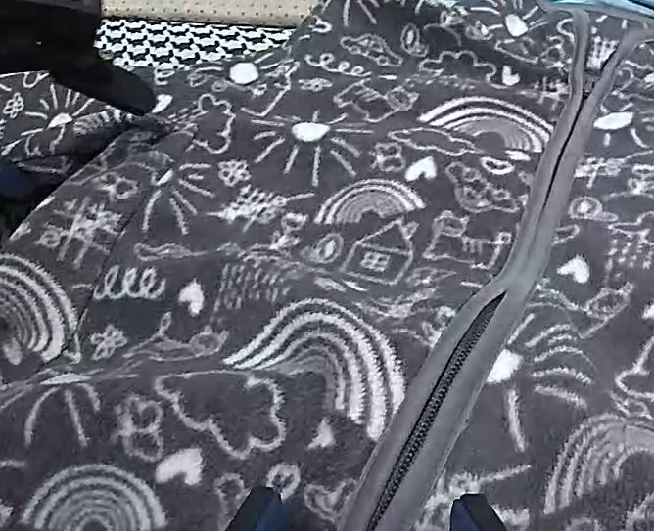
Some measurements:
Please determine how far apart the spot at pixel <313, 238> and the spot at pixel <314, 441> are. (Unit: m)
Taking depth into account, the spot at pixel <313, 238> and the spot at pixel <314, 441> are 0.111 m apart.

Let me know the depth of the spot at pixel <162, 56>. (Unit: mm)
The z-distance from the camera to the spot at pixel <162, 56> is 495 mm.

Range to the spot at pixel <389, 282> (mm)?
The camera sees the spot at pixel <389, 282> at a depth of 254 mm.

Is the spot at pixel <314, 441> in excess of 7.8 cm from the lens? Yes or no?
Yes.

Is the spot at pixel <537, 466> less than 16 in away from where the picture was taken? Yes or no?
Yes.

